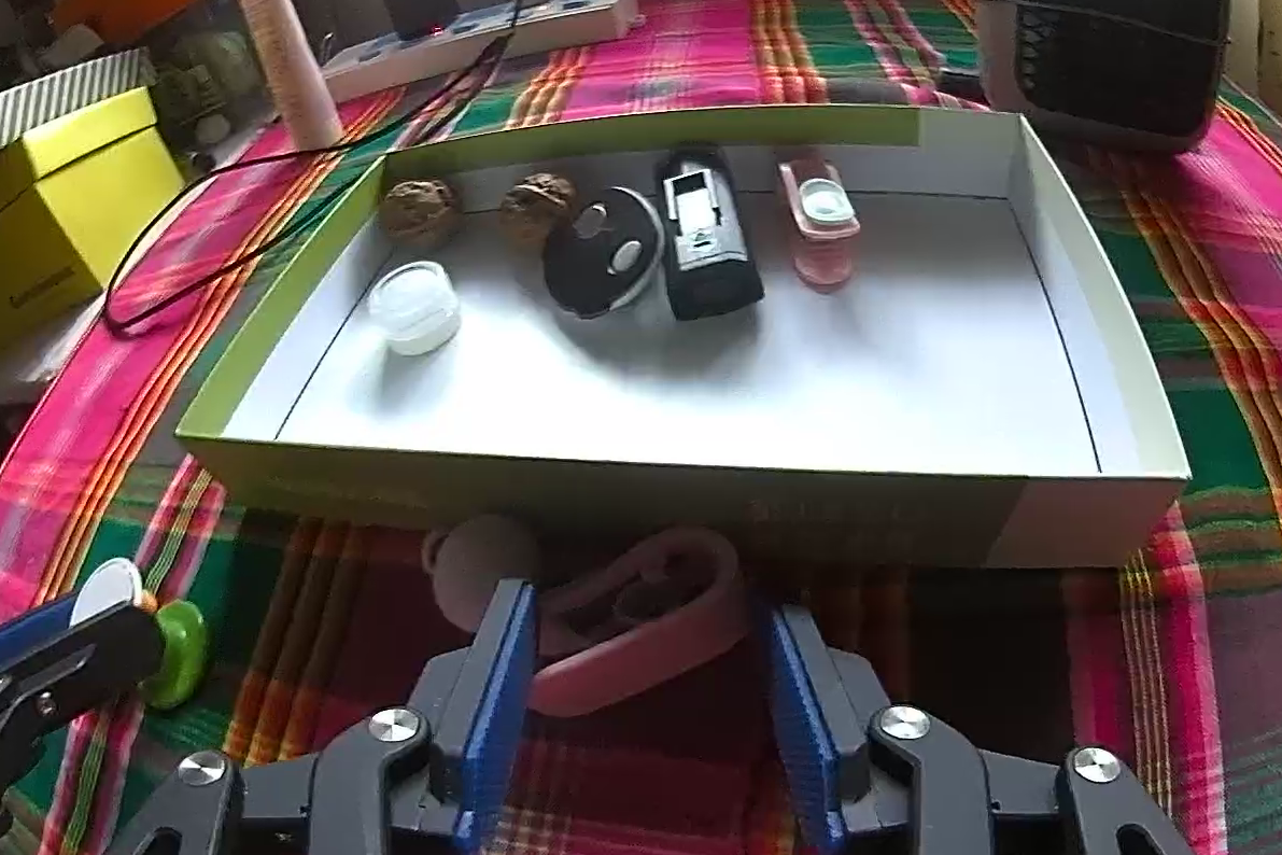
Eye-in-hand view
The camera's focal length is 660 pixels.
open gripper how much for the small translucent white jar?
Around 2.6 cm, I'd say.
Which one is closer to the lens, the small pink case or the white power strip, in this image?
The small pink case is closer to the camera.
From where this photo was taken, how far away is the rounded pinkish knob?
That's 13.0 cm.
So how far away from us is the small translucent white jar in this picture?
The depth is 19.1 cm.
